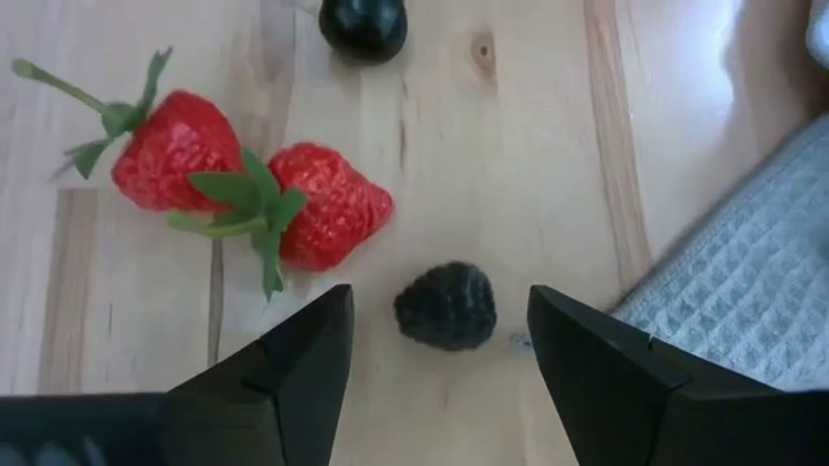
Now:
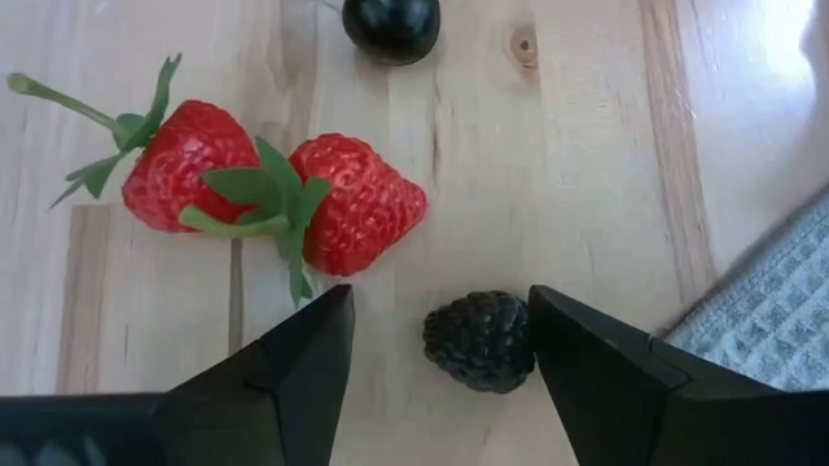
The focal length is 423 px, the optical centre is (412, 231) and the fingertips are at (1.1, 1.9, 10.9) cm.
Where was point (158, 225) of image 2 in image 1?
[147, 203]
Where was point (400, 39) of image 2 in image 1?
[371, 42]
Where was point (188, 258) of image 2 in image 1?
[171, 243]
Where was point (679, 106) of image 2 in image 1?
[618, 108]
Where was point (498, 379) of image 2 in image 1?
[465, 337]
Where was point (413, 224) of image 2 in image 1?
[381, 224]
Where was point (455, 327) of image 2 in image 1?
[420, 300]
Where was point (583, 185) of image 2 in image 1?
[535, 177]
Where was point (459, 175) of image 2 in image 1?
[424, 166]
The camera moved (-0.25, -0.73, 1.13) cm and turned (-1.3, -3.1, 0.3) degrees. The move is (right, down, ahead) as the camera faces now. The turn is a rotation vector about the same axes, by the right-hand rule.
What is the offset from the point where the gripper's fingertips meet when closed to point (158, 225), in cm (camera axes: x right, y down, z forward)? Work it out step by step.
Match in image 1: (147, 203)
Lens distortion: small
With the camera's turn undone = (147, 203) rotated by (1.3, 3.1, -0.3) degrees = (177, 196)
Disparity in y = 196 - 225 = -29 px
Pixels from centre = 196 - 231 = -35 px
Depth = (focal length * move down - pixels from centre * move ahead) / disparity = (423 * (-0.73) - (-35) * 1.13) / (-29) = (-308.79 - (-39.55)) / (-29) = -269.24 / (-29) = 9.3 cm
Right of the camera = (x - centre x) * depth / focal length = (158 - 412) * 9.3 / 423 = -5.6 cm
Down from the camera = (y - centre y) * depth / focal length = (225 - 231) * 9.3 / 423 = -0.1 cm
From the fingertips = (right, down, depth) - fingertips = (-5.6, -0.1, 9.3) - (1.1, 1.9, 10.9) = (-6.7, -2.0, -1.6) cm
Between the fingers? no
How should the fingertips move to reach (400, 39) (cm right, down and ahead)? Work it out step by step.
Match in image 1: (371, 42)
Lens distortion: small
With the camera's turn undone = (371, 42) rotated by (1.3, 3.1, -0.3) degrees = (393, 31)
Disparity in y = 31 - 39 = -8 px, too small to triangulate
Depth by eye ≈ 10.9 cm
Right of the camera = (x - centre x) * depth / focal length = (400 - 412) * 10.9 / 423 = -0.3 cm
Down from the camera = (y - centre y) * depth / focal length = (39 - 231) * 10.9 / 423 = -4.9 cm
From the fingertips = (right, down, depth) - fingertips = (-0.3, -4.9, 10.9) - (1.1, 1.9, 10.9) = (-1.4, -6.8, 0.0) cm
Between the fingers? no
